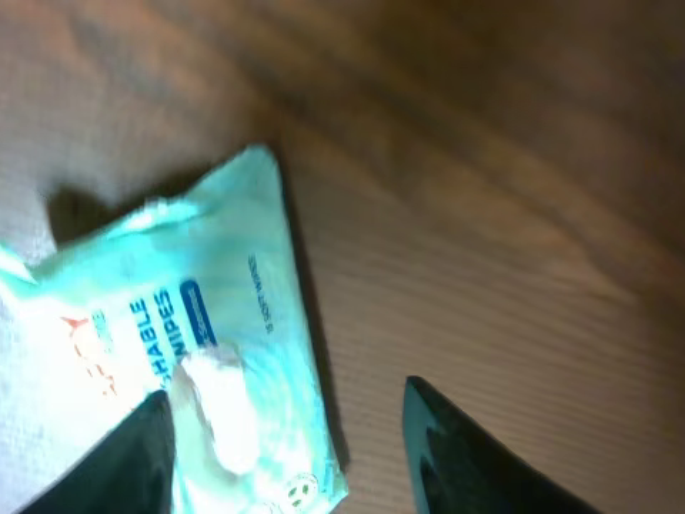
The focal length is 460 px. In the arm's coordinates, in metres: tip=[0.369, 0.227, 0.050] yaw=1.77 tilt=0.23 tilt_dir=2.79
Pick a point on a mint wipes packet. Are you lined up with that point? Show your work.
Mint wipes packet: at (170, 297)
Going straight down, the gripper lands at: (262, 361)
Offset right in the image: about -0.023 m
Offset up in the image: about 0.020 m
Image right, in the arm's axes = (cos(yaw), sin(yaw)) = (cos(1.77), sin(1.77)) = (-0.198, 0.980)
Image up, in the arm's axes = (-sin(yaw), cos(yaw)) = (-0.980, -0.198)
Move = offset right * image right + offset up * image up = -0.023 * (-0.198, 0.980) + 0.020 * (-0.980, -0.198) = (-0.015, -0.026) m
Target = tip + move = (0.369, 0.227) + (-0.015, -0.026) = (0.354, 0.201) m
Distance to move = sqrt((-0.015)^2 + (-0.026)^2) = 0.030 m
Lined up (within 0.02 m)? 0.030 >= 0.02, so no
